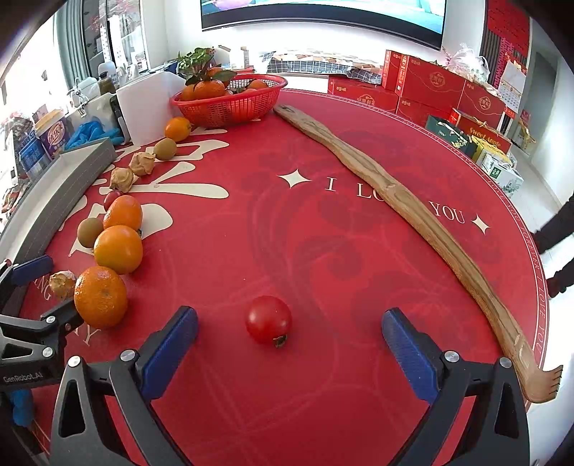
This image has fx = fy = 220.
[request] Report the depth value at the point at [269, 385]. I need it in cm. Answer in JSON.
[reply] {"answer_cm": 9.3}
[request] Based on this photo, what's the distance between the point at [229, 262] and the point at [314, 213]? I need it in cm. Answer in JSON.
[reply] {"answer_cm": 7.1}
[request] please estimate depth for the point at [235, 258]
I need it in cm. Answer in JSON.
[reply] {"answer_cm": 13.7}
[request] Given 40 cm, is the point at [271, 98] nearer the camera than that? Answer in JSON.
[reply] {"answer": true}
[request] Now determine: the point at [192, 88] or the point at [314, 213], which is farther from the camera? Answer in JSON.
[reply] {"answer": "point at [192, 88]"}
